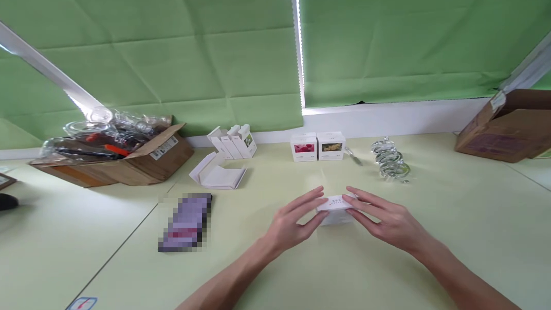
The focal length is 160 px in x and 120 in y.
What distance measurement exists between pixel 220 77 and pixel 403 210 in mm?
621

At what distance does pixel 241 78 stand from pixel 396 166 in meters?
0.552

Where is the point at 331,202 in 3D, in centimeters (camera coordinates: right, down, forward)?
(10.4, 11.5, 28.4)

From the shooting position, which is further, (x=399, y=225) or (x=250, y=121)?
(x=250, y=121)

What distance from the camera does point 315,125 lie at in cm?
57.2

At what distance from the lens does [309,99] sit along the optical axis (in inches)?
23.87

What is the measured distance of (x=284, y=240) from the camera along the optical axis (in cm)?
25.0

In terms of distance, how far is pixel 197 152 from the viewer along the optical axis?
0.700m

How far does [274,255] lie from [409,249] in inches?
8.05

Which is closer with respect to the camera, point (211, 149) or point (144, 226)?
point (144, 226)

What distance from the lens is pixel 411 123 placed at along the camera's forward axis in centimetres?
53.7

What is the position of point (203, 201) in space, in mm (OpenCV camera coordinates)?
(-195, 169, 472)

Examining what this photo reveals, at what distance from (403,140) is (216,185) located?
670 mm

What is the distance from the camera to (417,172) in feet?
1.367

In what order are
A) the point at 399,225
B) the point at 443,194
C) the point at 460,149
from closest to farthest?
the point at 399,225, the point at 443,194, the point at 460,149

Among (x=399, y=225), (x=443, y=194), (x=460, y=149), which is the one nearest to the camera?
(x=399, y=225)

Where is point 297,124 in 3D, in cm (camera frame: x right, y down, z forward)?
(7.7, -13.8, 56.3)

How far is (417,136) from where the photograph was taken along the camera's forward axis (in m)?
0.552

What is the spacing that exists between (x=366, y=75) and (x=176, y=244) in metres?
0.820

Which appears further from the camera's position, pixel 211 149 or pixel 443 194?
pixel 211 149

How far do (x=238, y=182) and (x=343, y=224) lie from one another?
12.44 inches

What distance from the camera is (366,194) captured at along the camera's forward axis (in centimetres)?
26.4

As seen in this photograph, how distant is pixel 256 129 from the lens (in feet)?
1.987
